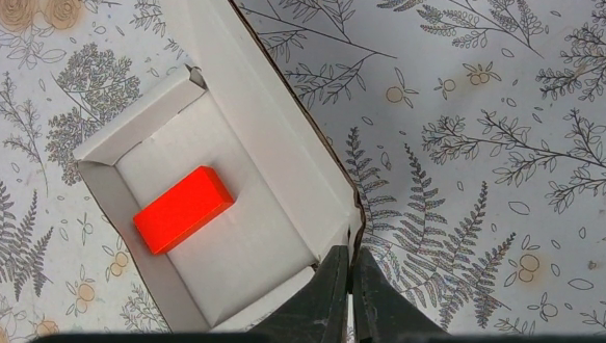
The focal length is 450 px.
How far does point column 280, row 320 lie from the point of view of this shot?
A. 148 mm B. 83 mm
B.
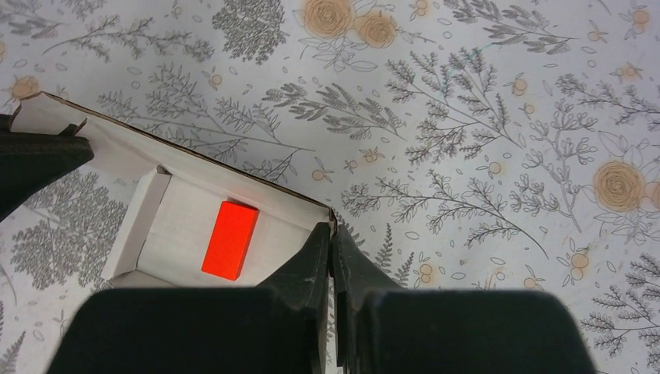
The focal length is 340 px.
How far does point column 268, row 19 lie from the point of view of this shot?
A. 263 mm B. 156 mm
A.
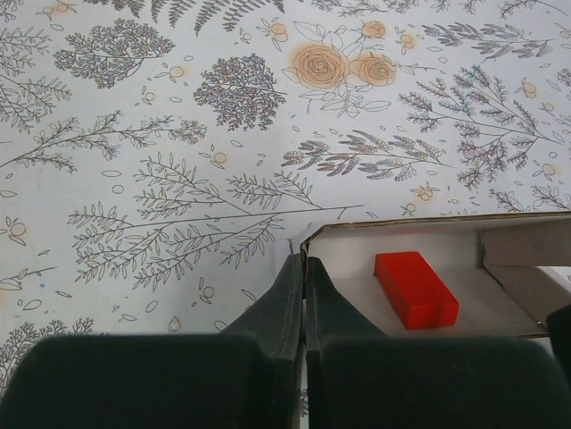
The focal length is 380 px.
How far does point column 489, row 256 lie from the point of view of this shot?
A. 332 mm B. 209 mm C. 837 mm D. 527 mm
B.
